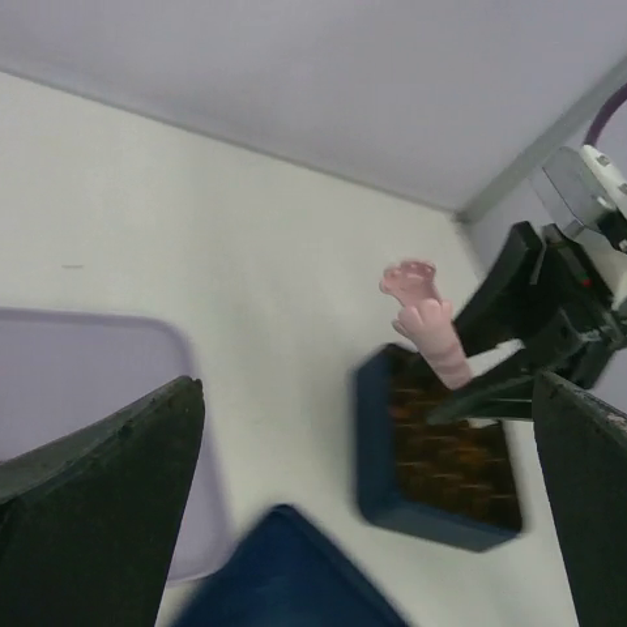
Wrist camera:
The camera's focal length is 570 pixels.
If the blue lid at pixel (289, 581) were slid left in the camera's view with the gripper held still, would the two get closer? No.
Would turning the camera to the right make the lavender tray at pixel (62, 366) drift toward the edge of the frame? Yes.
